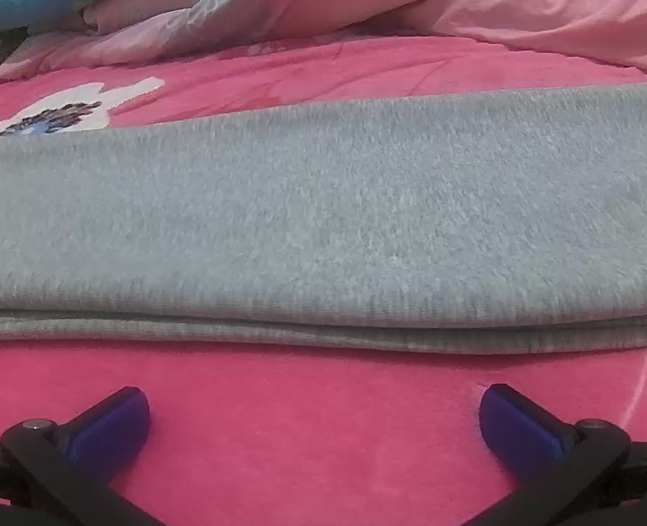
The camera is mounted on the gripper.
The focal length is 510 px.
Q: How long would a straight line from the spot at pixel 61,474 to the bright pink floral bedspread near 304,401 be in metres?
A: Approximately 0.086 m
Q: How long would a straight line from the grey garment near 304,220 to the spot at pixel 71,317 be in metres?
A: Approximately 0.103 m
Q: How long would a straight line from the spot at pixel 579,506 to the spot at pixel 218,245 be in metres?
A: Approximately 0.170 m
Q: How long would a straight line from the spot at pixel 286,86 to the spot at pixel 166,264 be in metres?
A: Approximately 0.274 m
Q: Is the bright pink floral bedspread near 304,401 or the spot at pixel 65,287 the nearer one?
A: The bright pink floral bedspread near 304,401
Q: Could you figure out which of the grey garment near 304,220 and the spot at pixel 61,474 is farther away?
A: The grey garment near 304,220
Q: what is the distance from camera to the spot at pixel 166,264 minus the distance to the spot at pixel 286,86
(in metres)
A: Approximately -0.228 m
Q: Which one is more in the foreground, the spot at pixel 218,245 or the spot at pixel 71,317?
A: The spot at pixel 71,317
